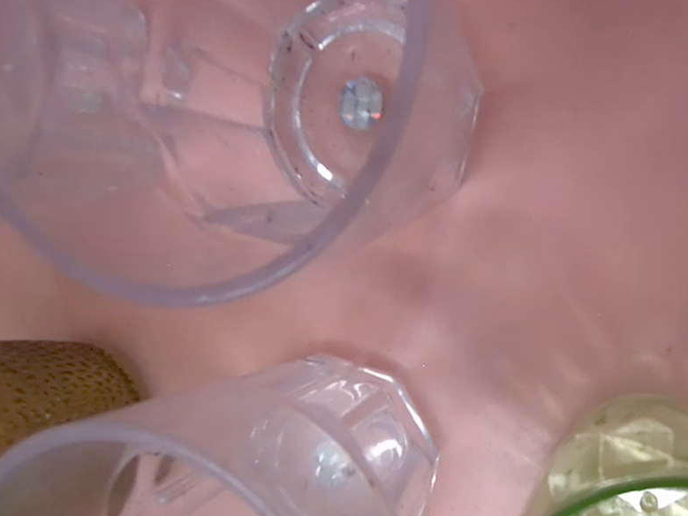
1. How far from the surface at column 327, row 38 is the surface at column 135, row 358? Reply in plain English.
Around 11.8 cm.
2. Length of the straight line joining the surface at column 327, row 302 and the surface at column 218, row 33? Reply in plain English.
I get 8.3 cm.
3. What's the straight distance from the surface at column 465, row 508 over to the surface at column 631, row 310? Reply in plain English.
Roughly 7.6 cm in a straight line.
